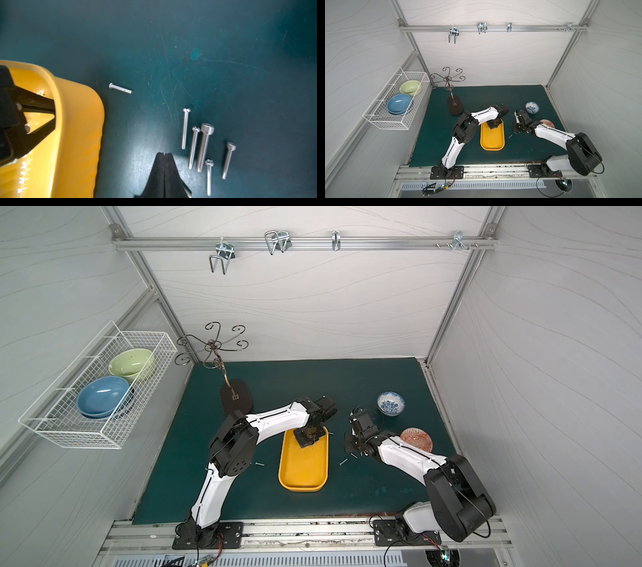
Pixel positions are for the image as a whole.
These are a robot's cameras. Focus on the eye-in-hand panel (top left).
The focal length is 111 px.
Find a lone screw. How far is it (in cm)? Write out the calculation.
Location: (120, 88)
Edge pixels: (108, 84), (132, 94)
Size in pixels = sqrt((132 - 108)^2 + (94 - 84)^2) = 26 px
Actual size ≈ 3.6 cm
Distance = focal length * actual size / size in pixels = 111 * 3.6 / 26 = 15.4 cm
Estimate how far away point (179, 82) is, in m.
0.14
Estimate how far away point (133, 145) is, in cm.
14.4
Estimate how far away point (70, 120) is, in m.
0.09
